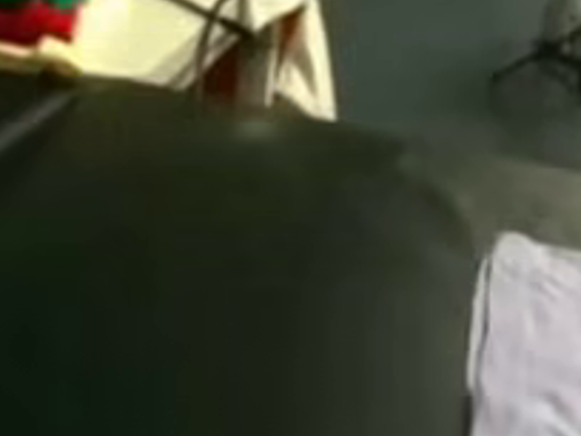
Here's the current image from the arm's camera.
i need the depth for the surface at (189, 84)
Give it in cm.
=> 78.4 cm
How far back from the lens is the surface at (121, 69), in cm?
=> 68.2 cm
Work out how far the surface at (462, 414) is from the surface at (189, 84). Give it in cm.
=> 47.2 cm
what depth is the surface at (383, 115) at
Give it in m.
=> 2.954 m
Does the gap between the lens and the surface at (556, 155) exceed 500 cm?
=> No
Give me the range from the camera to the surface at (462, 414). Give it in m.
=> 0.372 m
